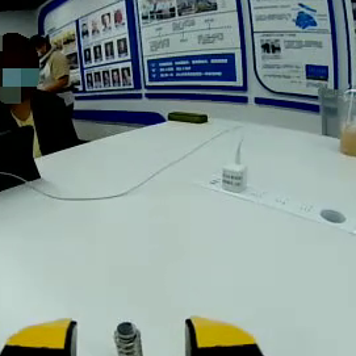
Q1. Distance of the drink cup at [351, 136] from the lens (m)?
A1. 0.623

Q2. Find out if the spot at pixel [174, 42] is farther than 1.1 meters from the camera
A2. Yes

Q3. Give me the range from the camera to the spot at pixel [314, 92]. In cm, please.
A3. 182.0

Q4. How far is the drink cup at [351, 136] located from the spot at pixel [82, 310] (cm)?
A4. 72.1

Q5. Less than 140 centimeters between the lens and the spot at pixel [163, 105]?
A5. No

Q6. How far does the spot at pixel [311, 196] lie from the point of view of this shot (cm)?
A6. 42.6

